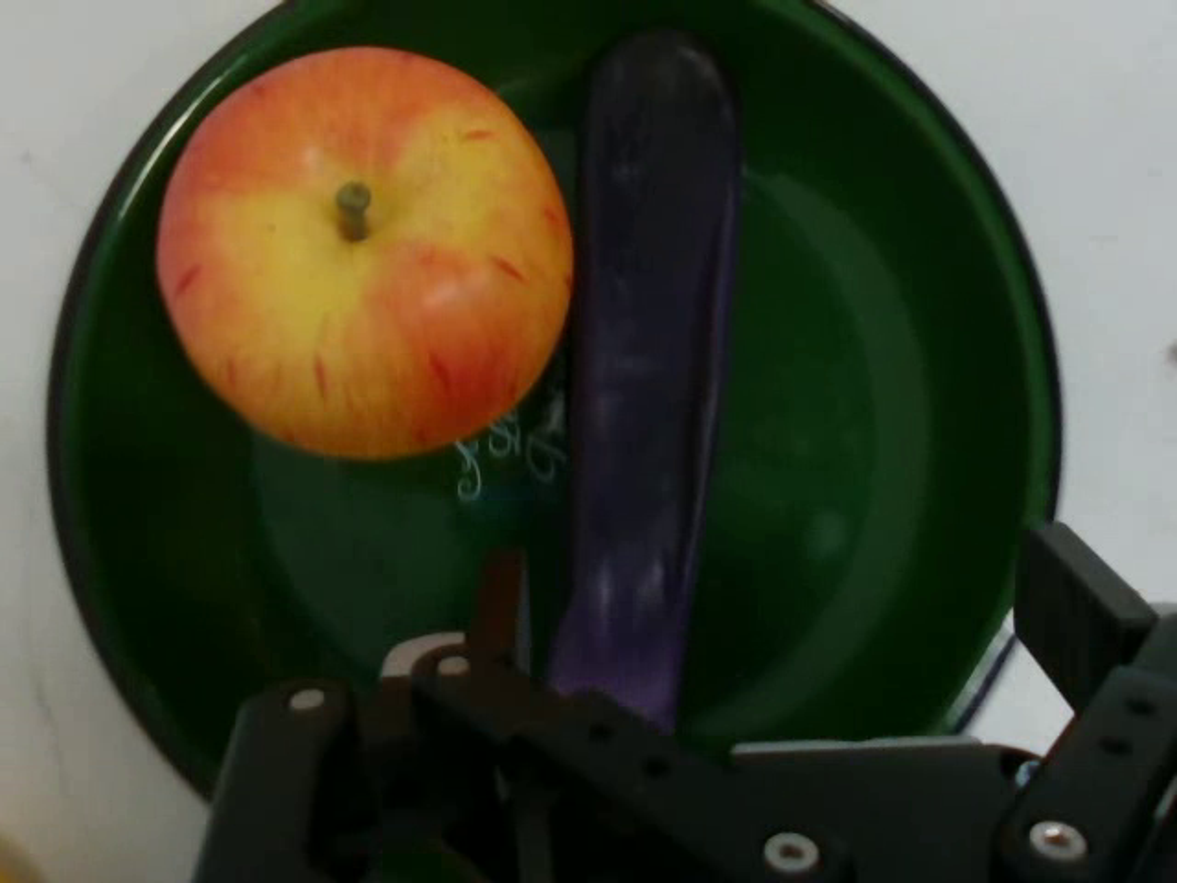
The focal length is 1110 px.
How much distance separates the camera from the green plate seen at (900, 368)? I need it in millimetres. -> 267 mm
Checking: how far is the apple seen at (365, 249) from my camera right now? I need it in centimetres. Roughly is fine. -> 21 cm
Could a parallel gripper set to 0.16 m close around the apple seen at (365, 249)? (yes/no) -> yes
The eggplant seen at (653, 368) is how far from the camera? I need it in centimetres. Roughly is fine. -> 24 cm
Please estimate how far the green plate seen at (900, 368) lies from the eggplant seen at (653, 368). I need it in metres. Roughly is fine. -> 0.07 m
